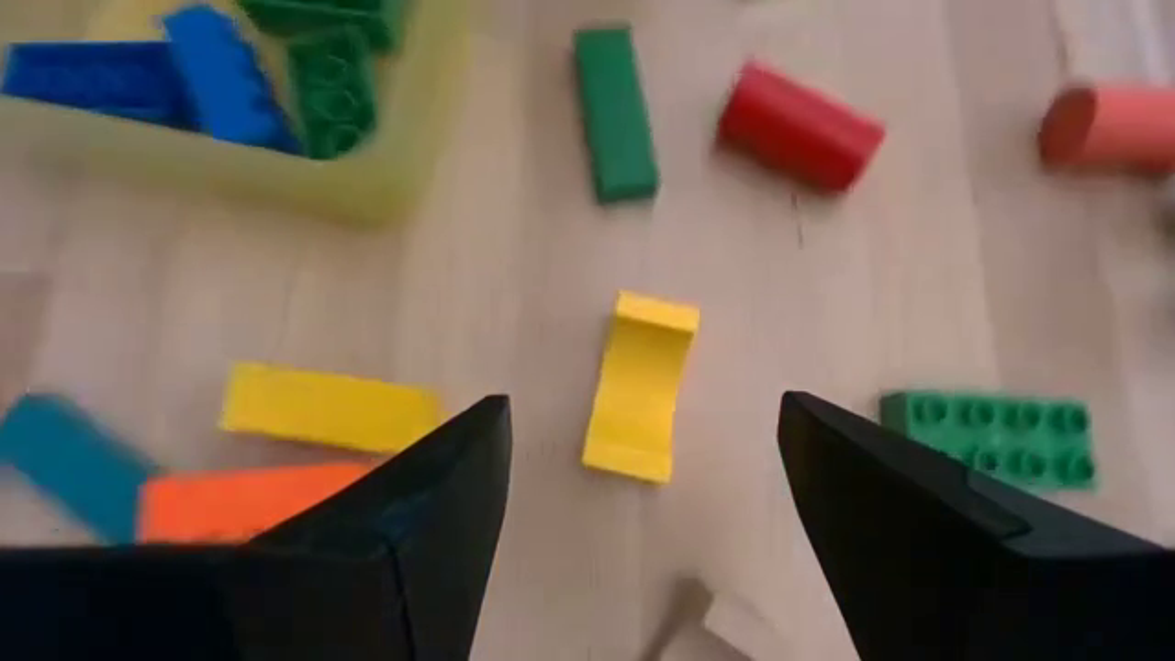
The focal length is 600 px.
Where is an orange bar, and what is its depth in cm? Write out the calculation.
Pixel: (1107, 127)
Opposite edges: (1107, 87), (1107, 168)
Apparent size = 168 - 87 = 81 px
True size ~ 3.2 cm
Distance from the camera = focal length * true size / apparent size = 600 * 3.2 / 81 = 23.7 cm
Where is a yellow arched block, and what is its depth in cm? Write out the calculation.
Pixel: (654, 324)
Opposite edges: (624, 475), (662, 301)
Apparent size = sqrt((662 - 624)**2 + (475 - 301)**2) = 178 px
True size ~ 6.0 cm
Distance from the camera = focal length * true size / apparent size = 600 * 6.0 / 178 = 20.2 cm
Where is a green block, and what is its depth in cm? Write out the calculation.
Pixel: (626, 177)
Opposite edges: (582, 119), (646, 108)
Apparent size = sqrt((646 - 582)**2 + (119 - 108)**2) = 65 px
True size ~ 2.6 cm
Distance from the camera = focal length * true size / apparent size = 600 * 2.6 / 65 = 24.0 cm
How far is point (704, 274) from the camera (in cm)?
24.2
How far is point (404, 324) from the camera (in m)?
0.236
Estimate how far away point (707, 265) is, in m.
0.243
